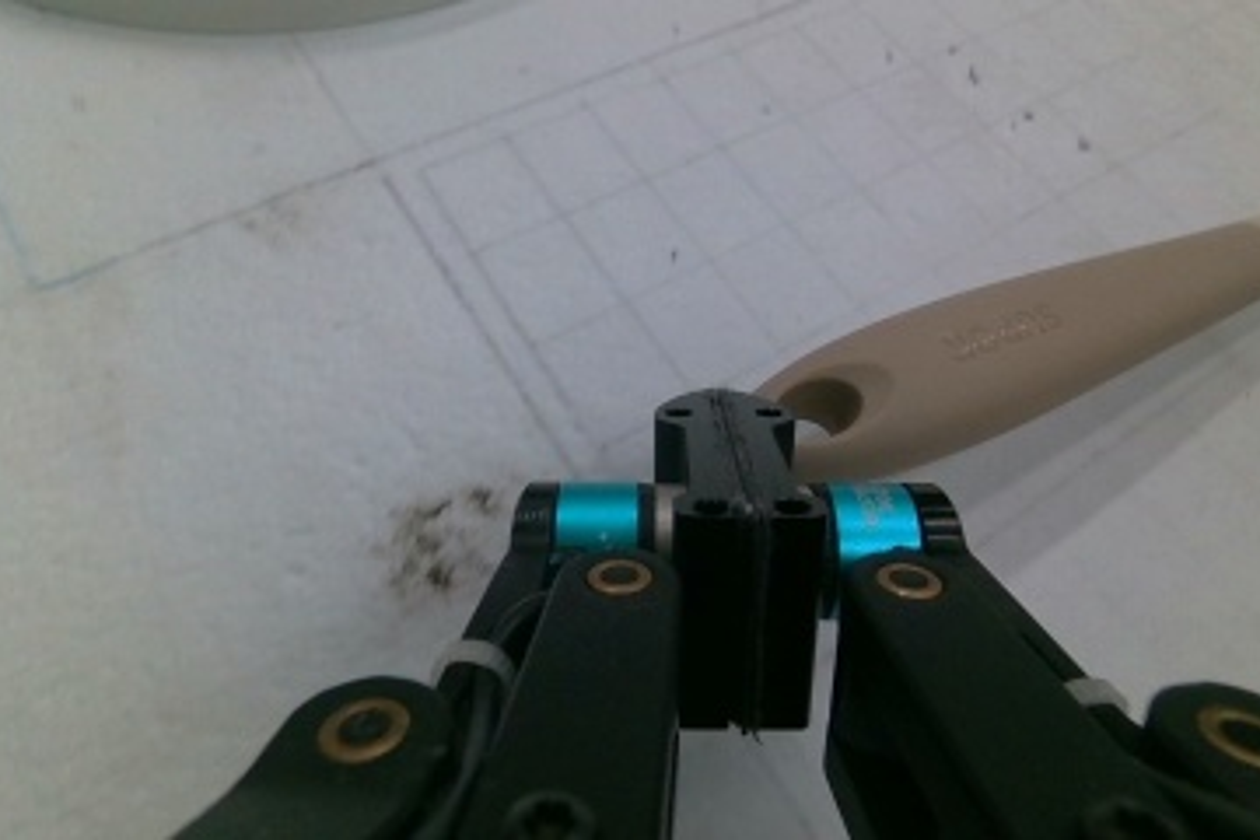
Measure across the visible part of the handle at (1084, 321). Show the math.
True span ≈ 2.1 cm
Edge pixels: (1065, 267), (1106, 379)
Span in pixels = sqrt((1106 - 1065)^2 + (379 - 267)^2) = 119 px
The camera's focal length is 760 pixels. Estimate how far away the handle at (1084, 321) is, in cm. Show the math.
Distance from the camera = focal length * true span / span in pixels = 760 * 2.1 / 119 = 13.4 cm
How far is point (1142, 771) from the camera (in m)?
0.05
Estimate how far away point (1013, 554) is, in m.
0.13
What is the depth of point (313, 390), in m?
0.13
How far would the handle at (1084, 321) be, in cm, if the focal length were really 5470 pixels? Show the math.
Distance from the camera = focal length * true span / span in pixels = 5470 * 2.1 / 119 = 96.5 cm
